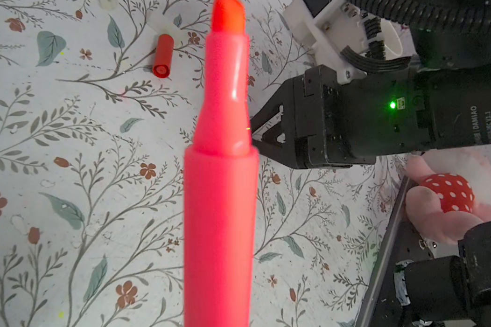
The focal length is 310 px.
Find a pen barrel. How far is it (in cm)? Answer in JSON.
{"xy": [220, 179], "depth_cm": 5.8}
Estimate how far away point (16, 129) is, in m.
0.207
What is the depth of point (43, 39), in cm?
24.0
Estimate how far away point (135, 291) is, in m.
0.214
